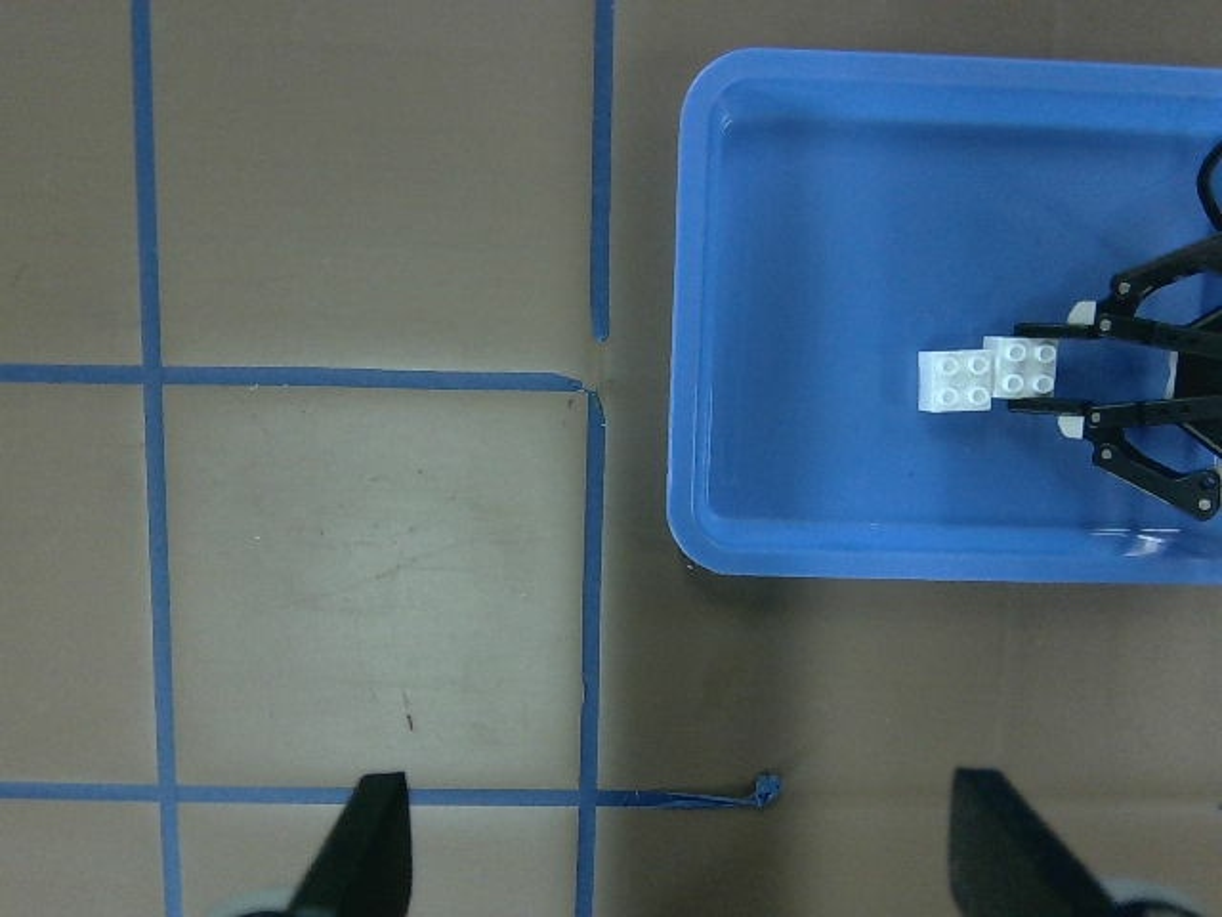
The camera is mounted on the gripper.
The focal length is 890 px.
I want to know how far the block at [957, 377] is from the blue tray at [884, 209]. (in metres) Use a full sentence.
The segment joining the block at [957, 377] and the blue tray at [884, 209] has a length of 0.098 metres.
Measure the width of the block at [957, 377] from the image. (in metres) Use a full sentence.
The width of the block at [957, 377] is 0.037 metres.
